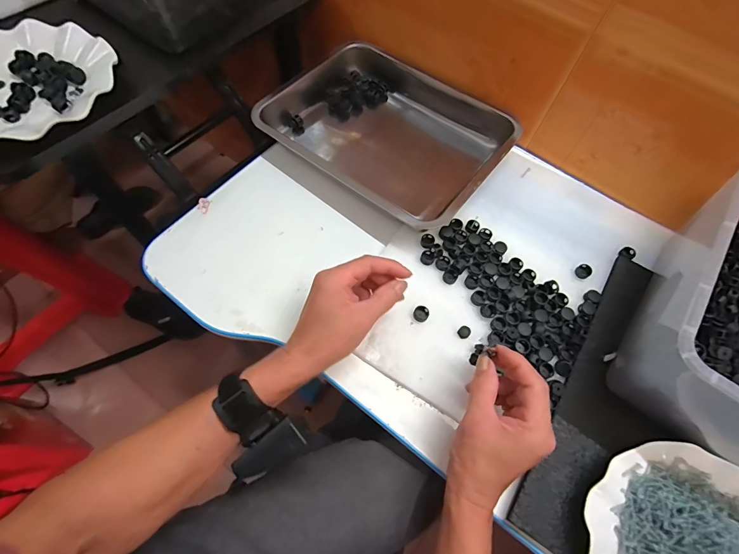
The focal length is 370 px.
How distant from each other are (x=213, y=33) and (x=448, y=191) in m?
0.38

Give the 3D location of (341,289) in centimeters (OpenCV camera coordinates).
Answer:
(-2.6, 1.1, 34.5)

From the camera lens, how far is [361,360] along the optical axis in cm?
40.4

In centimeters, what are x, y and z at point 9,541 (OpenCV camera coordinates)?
(-24.1, 17.7, 25.0)

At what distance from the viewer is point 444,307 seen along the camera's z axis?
438 mm

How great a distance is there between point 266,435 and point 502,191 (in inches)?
16.42

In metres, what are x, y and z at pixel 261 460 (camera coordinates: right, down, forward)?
(-0.096, 0.163, 0.333)

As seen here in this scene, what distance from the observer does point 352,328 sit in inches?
13.62

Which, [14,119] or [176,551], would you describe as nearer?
[176,551]

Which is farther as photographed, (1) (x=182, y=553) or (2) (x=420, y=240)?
(2) (x=420, y=240)

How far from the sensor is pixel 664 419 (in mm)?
348

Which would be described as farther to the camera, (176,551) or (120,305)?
(120,305)

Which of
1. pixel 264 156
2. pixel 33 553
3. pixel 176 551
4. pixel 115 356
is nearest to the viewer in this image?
pixel 33 553

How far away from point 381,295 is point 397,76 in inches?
16.27

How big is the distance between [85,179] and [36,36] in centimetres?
88.2

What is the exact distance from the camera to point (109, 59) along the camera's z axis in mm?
420

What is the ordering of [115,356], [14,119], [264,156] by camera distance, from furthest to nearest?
[115,356], [264,156], [14,119]

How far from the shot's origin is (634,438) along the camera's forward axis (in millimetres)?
362

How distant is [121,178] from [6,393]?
27.40 inches

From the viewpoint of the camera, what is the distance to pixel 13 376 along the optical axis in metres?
0.84

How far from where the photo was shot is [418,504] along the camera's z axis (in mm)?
381

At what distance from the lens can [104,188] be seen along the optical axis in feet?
4.00

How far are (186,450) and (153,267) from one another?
0.760 feet
